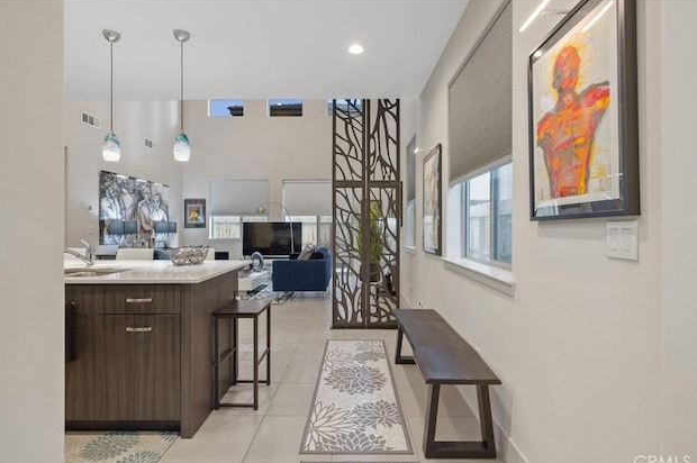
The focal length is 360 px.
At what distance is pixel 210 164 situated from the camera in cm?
1006

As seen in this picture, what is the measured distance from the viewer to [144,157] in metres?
8.23

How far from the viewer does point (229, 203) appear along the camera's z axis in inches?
397

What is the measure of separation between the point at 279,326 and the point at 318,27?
132 inches

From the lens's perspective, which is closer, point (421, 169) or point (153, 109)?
point (421, 169)

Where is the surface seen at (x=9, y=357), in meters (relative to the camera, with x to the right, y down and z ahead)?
(-0.65, 0.24, 0.70)

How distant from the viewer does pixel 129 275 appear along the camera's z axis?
2.26 meters

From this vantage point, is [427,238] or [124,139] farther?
[124,139]

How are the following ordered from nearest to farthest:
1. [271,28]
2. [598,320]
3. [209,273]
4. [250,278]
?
[598,320], [209,273], [271,28], [250,278]

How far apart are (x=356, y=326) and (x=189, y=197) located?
742cm

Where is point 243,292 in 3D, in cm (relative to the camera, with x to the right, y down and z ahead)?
(-191, 111, 662)

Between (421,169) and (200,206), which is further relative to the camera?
(200,206)

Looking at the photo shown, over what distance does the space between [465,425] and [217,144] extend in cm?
964

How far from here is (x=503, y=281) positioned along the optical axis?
189 cm

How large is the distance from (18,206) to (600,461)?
5.85 feet

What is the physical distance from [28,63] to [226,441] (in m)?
2.04

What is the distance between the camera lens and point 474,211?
2904 mm

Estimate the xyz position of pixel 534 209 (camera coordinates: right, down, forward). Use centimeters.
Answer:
(80, -9, 157)

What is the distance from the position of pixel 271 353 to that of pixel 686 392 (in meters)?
3.23

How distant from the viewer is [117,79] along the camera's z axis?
3.77m

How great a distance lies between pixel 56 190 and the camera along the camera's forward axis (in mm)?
848

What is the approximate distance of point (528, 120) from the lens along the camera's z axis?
1619 mm

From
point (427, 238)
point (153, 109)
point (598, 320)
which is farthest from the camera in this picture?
point (153, 109)
